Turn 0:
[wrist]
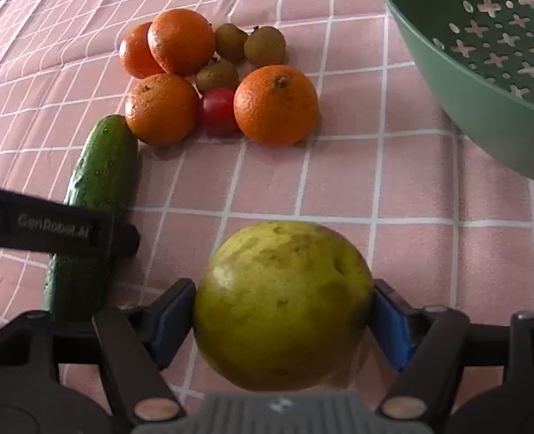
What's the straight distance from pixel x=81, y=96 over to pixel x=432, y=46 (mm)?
299
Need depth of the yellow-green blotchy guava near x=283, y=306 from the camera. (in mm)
108
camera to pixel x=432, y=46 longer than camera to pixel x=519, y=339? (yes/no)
Yes
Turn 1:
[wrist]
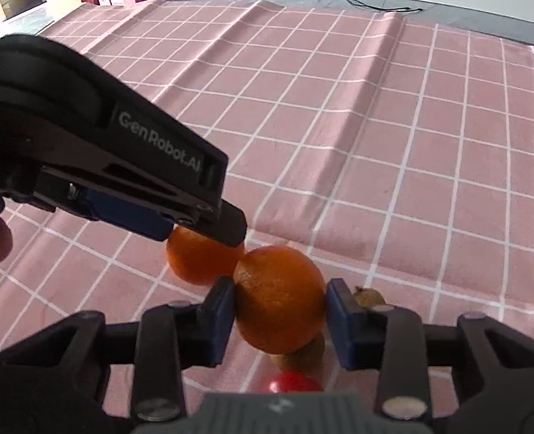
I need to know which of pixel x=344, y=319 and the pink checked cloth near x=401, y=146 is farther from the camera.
pink checked cloth near x=401, y=146
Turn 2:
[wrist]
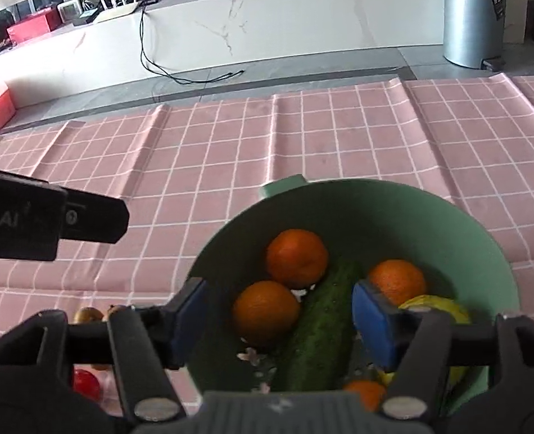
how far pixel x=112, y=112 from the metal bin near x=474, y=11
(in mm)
1430
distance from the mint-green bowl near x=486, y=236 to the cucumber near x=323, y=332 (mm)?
117
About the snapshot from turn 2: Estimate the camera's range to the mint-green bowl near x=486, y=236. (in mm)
236
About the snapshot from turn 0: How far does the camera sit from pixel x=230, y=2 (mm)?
299
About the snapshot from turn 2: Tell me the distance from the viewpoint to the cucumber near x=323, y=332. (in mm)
253
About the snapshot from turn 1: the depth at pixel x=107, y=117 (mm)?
99
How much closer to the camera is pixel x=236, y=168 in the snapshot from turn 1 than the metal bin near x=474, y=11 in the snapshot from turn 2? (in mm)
944
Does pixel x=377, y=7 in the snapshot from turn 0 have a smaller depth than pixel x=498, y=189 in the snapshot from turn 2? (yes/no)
Yes
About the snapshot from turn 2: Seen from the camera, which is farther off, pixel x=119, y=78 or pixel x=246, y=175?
pixel x=119, y=78
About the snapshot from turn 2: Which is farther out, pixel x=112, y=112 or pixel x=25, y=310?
pixel x=112, y=112
